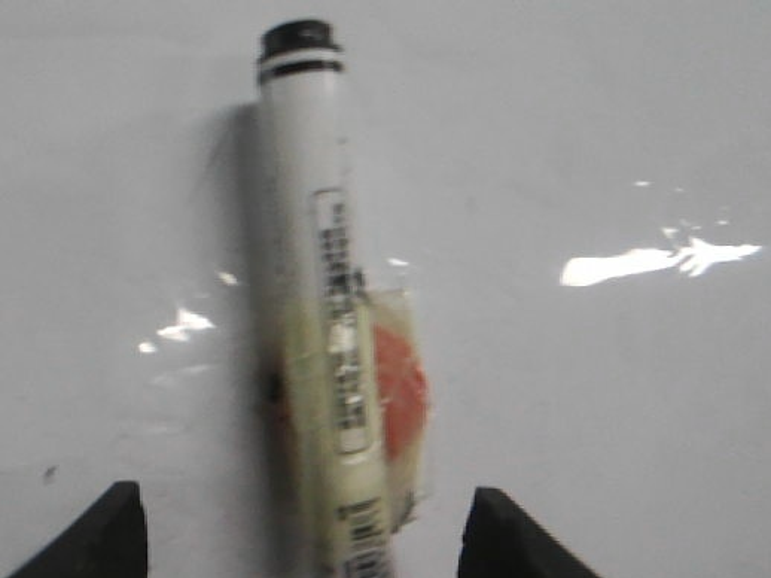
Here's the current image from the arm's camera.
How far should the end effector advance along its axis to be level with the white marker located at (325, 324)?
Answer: approx. 24 mm
